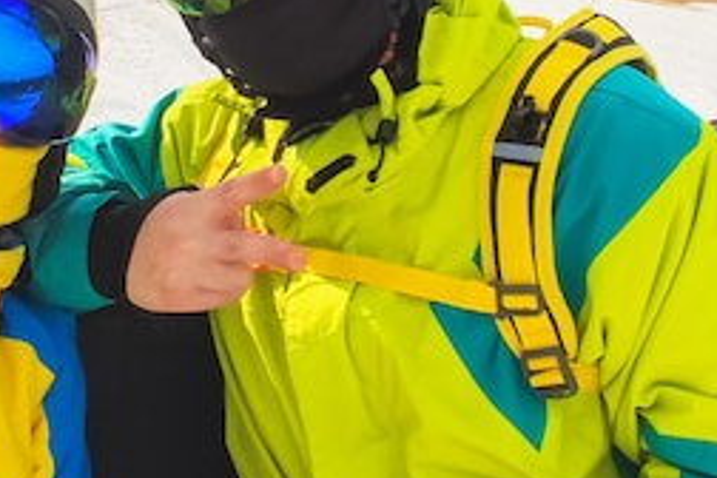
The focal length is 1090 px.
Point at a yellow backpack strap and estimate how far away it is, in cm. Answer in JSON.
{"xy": [536, 194], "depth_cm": 86.2}
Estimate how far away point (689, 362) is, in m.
0.81
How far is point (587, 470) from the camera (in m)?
0.90
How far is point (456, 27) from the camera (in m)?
0.93
